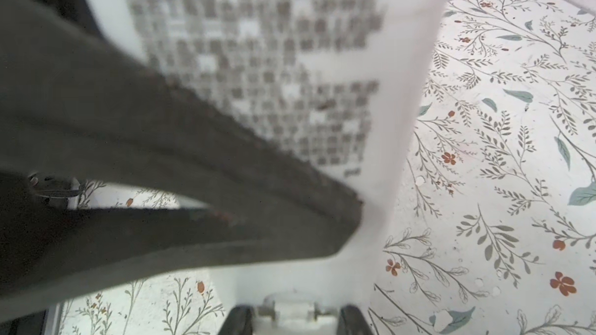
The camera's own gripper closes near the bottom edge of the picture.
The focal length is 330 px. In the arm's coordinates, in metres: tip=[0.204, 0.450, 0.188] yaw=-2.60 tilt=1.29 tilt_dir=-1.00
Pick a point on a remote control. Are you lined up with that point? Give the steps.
Remote control: pixel (251, 27)
Spot straight below the gripper: (292, 324)
Error right in the picture ≈ 0.003 m
Error up in the picture ≈ 0.005 m
Picture right, in the arm's axes = (cos(yaw), sin(yaw)) = (cos(-2.60), sin(-2.60)) = (-0.857, -0.516)
Picture up, in the arm's axes = (-sin(yaw), cos(yaw)) = (0.516, -0.857)
Move = error right × picture right + error up × picture up = 0.003 × (-0.857, -0.516) + 0.005 × (0.516, -0.857) = (0.000, -0.006) m
New position = tip + move = (0.204, 0.450) + (0.000, -0.006) = (0.204, 0.444) m
Distance to move = √(0.000² + (-0.006)²) = 0.006 m
Lined up (within 0.02 m)? 0.006 < 0.02, so yes
